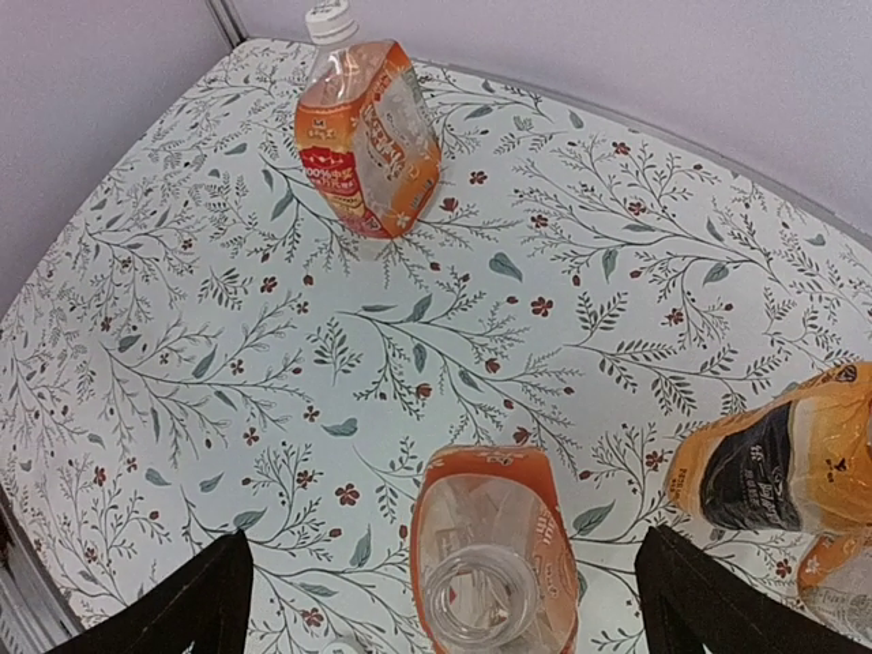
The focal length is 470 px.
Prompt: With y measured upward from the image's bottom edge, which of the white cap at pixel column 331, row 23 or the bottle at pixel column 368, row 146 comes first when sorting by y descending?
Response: The white cap.

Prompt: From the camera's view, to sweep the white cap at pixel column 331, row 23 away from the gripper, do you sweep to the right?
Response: No.

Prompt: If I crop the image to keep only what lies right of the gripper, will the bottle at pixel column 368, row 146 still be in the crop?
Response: No.

